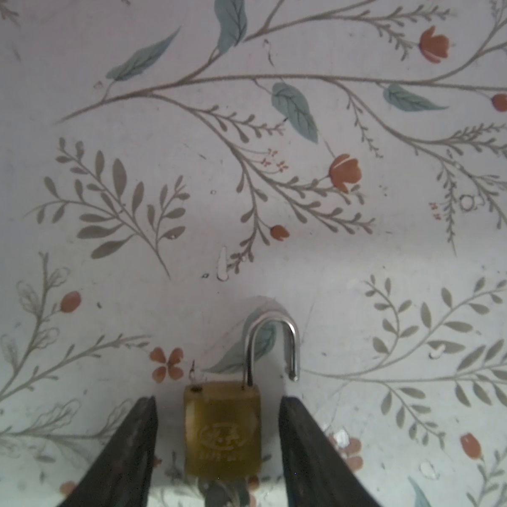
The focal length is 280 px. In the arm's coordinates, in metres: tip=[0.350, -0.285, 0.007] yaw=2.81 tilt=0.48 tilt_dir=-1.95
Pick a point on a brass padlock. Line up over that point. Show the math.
Brass padlock: at (223, 405)
Spot straight below the gripper: (215, 414)
Error right in the picture ≈ 0.003 m
Error up in the picture ≈ 0.006 m
Picture right, in the arm's axes = (cos(yaw), sin(yaw)) = (cos(2.81), sin(2.81)) = (-0.946, 0.326)
Picture up, in the arm's axes = (-sin(yaw), cos(yaw)) = (-0.326, -0.946)
Move = error right × picture right + error up × picture up = 0.003 × (-0.946, 0.326) + 0.006 × (-0.326, -0.946) = (-0.005, -0.005) m
Goal = tip + move = (0.350, -0.285) + (-0.005, -0.005) = (0.345, -0.290) m
Distance to move = √((-0.005)² + (-0.005)²) = 0.007 m
Lined up before moving (within 0.02 m)? 0.007 < 0.02, so yes
